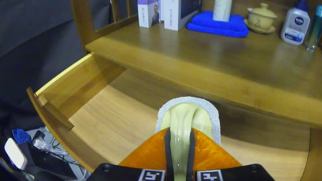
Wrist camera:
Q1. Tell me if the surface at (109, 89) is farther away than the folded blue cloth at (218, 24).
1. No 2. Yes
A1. 2

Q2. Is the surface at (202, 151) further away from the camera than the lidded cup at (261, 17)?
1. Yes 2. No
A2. 2

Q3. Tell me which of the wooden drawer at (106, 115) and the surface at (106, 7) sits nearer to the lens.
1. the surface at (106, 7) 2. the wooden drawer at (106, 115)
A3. 2

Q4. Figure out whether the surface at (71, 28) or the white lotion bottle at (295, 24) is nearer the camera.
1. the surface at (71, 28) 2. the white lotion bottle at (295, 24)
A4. 2

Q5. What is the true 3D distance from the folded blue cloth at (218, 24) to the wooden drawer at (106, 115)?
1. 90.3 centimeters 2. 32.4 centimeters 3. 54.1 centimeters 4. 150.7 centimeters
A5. 2

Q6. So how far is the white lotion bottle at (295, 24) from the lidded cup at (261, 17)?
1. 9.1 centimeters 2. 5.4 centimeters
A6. 1

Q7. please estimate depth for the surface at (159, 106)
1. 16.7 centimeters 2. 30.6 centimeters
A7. 2

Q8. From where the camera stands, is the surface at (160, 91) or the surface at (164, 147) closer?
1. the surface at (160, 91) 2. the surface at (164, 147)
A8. 2

